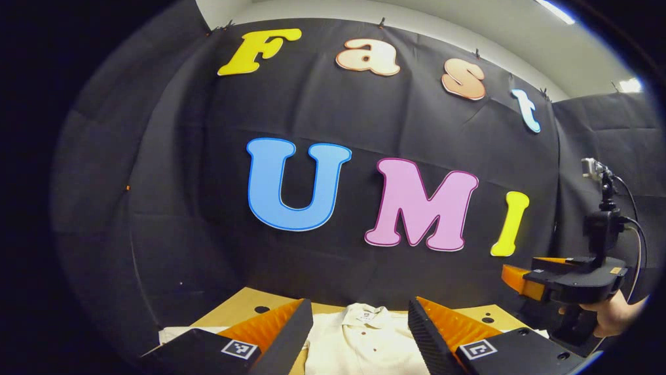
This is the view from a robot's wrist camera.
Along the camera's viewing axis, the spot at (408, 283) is 644 mm out.
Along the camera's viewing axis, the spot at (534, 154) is 580 mm out.
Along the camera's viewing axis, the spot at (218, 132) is 663 mm out.
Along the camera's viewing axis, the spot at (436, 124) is 636 mm out.
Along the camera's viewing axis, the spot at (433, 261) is 630 mm out.
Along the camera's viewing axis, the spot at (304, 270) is 686 mm out.
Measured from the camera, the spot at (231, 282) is 716 mm away.
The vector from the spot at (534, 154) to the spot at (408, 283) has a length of 839 mm.
